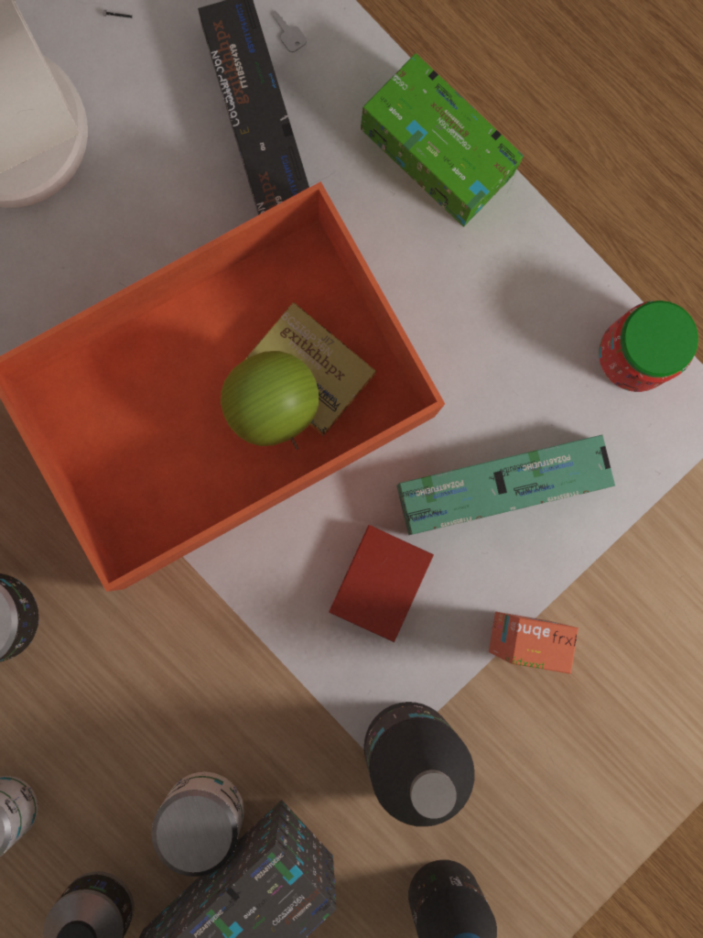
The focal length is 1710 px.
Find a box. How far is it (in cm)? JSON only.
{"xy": [439, 139], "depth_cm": 138.9}
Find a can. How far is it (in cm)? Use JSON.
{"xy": [198, 824], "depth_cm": 130.6}
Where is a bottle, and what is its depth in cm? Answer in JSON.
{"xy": [417, 765], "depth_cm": 118.8}
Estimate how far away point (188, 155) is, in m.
1.457
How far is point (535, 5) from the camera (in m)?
2.367
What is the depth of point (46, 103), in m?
1.106
